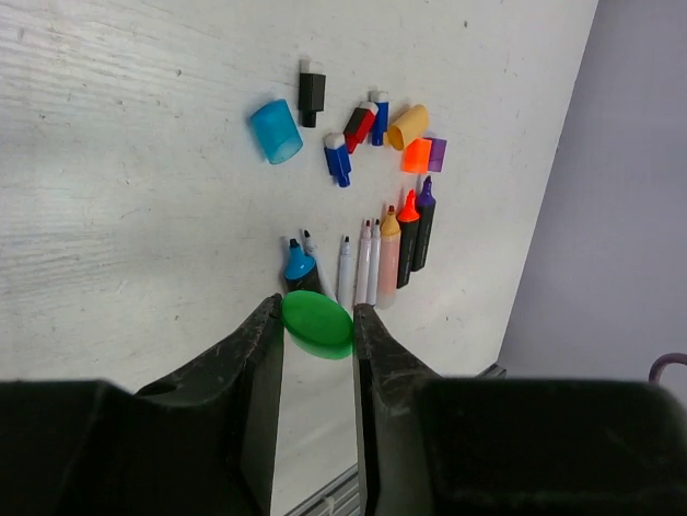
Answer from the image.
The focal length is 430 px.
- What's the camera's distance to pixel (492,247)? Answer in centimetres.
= 62.6
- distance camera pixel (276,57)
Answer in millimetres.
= 257
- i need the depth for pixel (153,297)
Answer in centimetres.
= 24.3
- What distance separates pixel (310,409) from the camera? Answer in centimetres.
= 39.7
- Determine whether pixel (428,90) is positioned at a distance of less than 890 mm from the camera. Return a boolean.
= true
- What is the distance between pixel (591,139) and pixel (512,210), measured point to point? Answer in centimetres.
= 21.7
